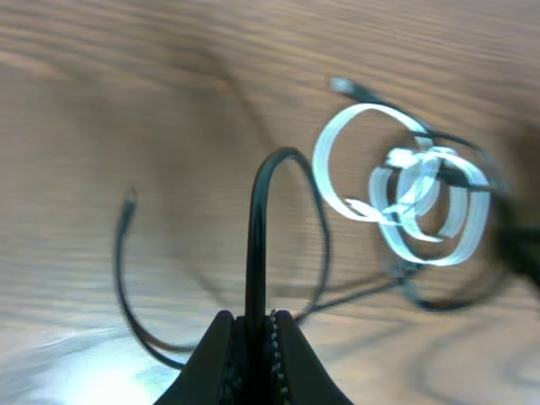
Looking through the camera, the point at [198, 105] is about 29 cm away.
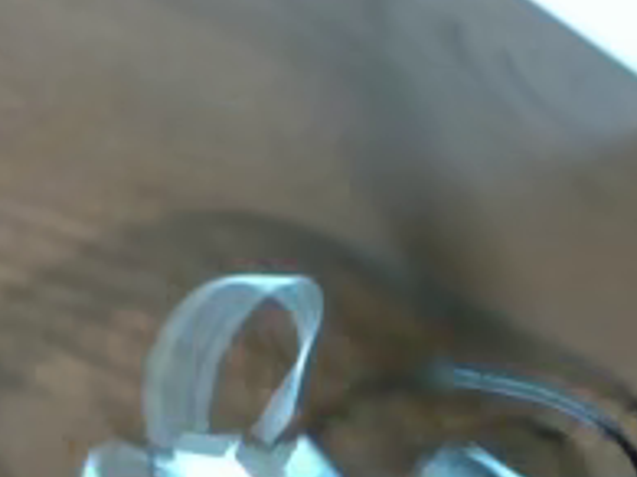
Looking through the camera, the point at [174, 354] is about 44 cm away.
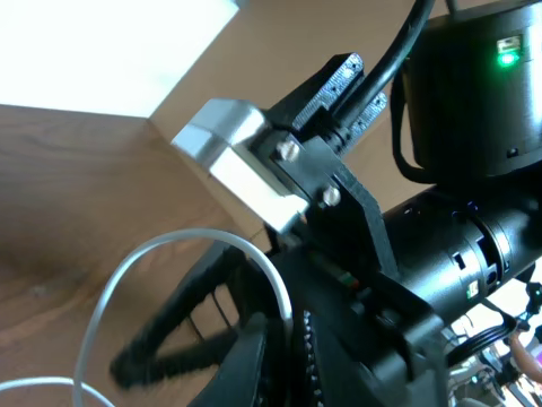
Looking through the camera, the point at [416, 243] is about 15 cm away.
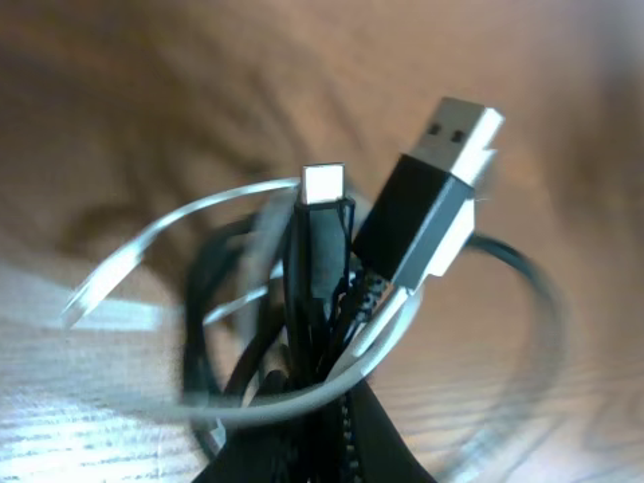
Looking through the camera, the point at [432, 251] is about 8 cm away.
